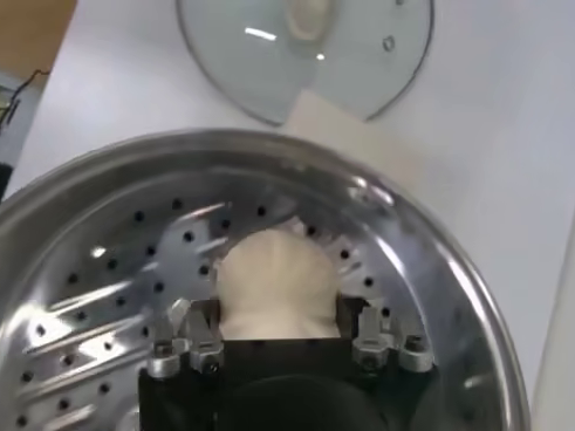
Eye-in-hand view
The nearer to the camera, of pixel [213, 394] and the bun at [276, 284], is pixel [213, 394].
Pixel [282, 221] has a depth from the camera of 25.5 centimetres.
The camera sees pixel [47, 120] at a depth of 37.7 centimetres.
